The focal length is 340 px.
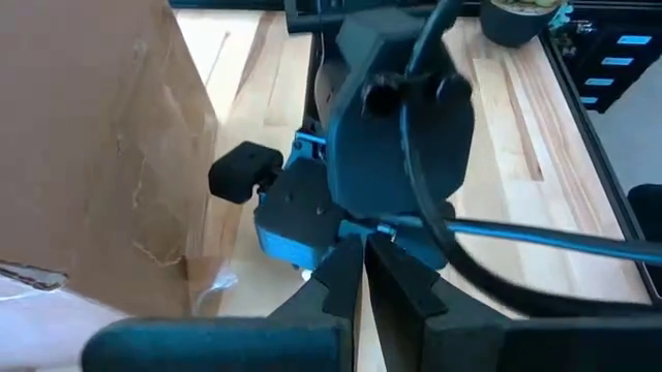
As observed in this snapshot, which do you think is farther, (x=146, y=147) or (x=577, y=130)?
(x=577, y=130)

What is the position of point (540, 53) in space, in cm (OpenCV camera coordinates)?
(30.4, -20.2, 48.8)

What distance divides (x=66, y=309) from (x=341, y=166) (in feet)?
0.51

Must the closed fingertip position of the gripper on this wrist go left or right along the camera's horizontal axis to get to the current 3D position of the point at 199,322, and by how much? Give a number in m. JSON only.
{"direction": "left", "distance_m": 0.024}

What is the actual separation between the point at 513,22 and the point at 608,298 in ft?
1.19

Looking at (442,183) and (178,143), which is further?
(178,143)

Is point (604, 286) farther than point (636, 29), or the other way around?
point (636, 29)

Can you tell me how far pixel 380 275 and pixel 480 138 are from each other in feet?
1.20

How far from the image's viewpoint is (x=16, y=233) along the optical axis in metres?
0.13

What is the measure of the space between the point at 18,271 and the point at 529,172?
425mm

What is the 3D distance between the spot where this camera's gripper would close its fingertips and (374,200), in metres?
0.04

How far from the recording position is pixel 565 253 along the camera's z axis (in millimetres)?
324

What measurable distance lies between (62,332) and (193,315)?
110 millimetres

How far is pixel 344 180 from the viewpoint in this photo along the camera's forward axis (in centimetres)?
14.1

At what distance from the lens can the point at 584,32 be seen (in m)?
0.53

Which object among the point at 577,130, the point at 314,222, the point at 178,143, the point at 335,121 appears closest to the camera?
the point at 335,121

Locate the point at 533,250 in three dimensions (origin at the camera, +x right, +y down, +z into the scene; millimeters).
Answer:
(195, 60, 326)

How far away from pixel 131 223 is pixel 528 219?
0.35 metres

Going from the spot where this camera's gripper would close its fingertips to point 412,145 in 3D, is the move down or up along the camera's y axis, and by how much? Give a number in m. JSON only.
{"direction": "up", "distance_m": 0.037}

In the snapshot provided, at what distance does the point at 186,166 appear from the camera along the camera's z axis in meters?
0.31

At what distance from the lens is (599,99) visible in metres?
0.62

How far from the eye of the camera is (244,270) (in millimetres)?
316

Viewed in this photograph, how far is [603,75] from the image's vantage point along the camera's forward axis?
1.918ft

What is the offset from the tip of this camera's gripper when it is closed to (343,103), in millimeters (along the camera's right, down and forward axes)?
(-6, -51, 16)

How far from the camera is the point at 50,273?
0.14 m

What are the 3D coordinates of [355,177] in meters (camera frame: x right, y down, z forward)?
(0.009, -0.005, 0.141)

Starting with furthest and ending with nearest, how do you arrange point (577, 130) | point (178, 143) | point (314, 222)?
point (577, 130), point (178, 143), point (314, 222)
